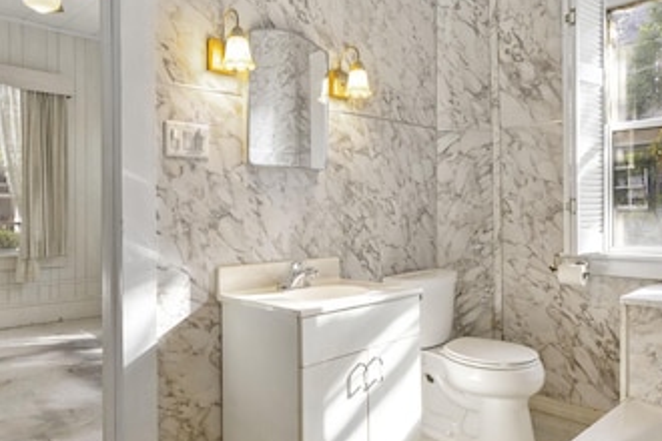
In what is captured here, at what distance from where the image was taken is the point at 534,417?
2678mm

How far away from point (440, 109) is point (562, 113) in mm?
674

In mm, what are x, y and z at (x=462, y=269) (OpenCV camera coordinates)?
(756, 278, 2919)

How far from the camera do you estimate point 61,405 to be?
9.82 ft

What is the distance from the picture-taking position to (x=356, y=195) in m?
2.54

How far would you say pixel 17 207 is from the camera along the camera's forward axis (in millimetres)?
4822

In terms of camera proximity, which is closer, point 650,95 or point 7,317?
point 650,95

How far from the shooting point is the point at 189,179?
6.33 feet

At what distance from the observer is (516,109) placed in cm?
278

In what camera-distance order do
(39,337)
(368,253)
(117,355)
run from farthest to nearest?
(39,337) → (368,253) → (117,355)

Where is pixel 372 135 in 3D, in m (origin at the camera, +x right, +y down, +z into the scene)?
(0.22, -0.44, 2.62)

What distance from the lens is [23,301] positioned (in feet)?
15.8

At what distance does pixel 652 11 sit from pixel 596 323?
61.4 inches

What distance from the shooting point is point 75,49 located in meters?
5.06

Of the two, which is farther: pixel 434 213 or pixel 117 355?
pixel 434 213

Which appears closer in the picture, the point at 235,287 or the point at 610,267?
the point at 235,287

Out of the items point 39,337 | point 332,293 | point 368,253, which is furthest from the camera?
point 39,337

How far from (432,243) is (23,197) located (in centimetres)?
393

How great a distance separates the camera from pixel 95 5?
4.35 metres

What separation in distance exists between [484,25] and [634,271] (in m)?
1.55

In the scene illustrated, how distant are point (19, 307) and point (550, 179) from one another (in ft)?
15.4

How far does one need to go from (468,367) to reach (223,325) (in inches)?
43.6

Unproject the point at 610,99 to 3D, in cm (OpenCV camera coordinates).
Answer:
(143, -62, 257)
